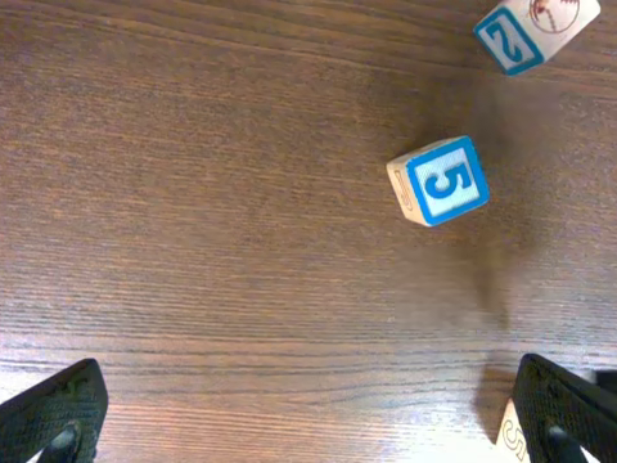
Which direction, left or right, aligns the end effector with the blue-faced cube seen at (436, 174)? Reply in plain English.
Measured against the claw, the blue-faced cube seen at (436, 174) lies right.
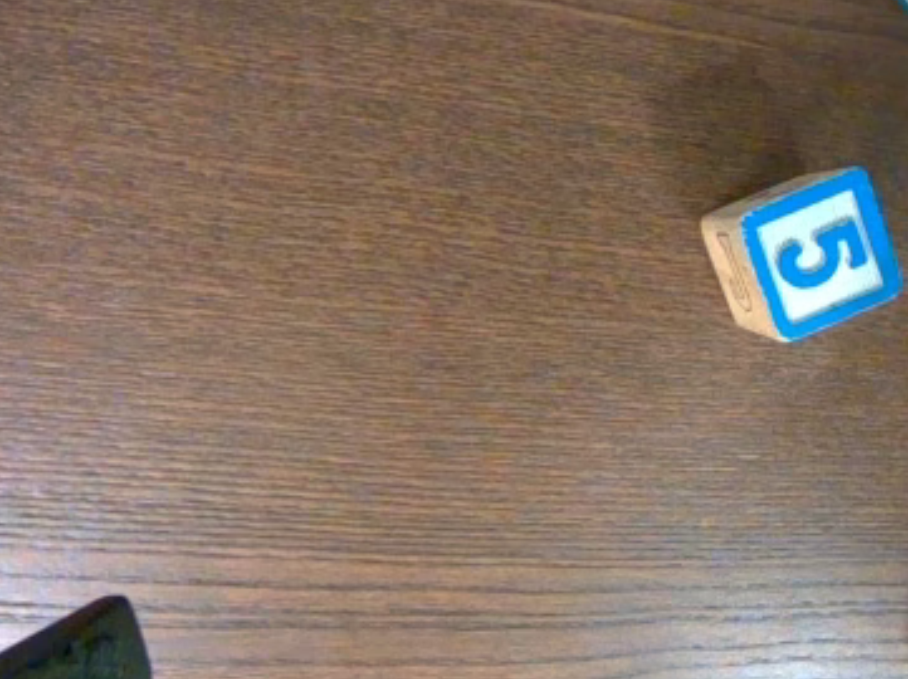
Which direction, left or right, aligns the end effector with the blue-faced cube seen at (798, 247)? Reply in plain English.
Measured against the claw, the blue-faced cube seen at (798, 247) lies right.
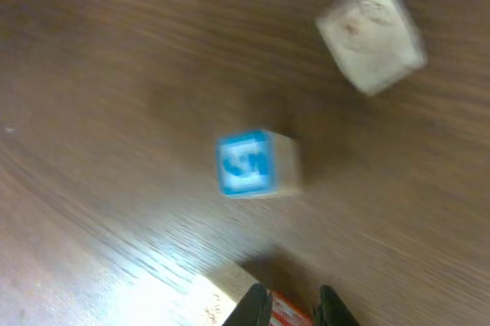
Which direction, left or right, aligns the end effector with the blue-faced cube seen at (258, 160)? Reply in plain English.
Measured against the claw, the blue-faced cube seen at (258, 160) lies left.
